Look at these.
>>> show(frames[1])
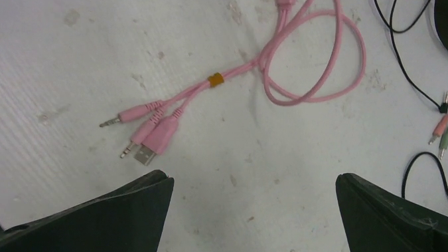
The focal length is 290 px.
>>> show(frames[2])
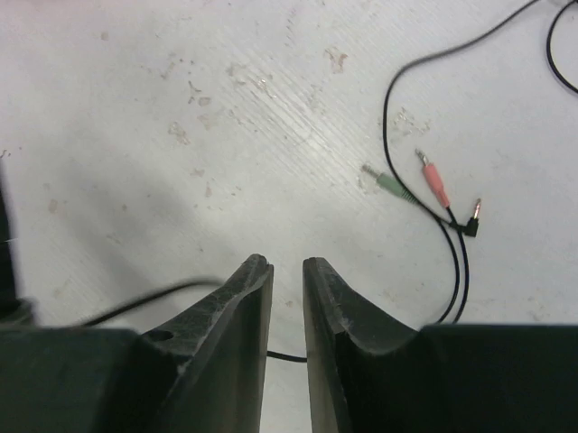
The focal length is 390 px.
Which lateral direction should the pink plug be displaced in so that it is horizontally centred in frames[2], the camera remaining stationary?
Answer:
Left
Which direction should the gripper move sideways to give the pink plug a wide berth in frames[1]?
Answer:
Right
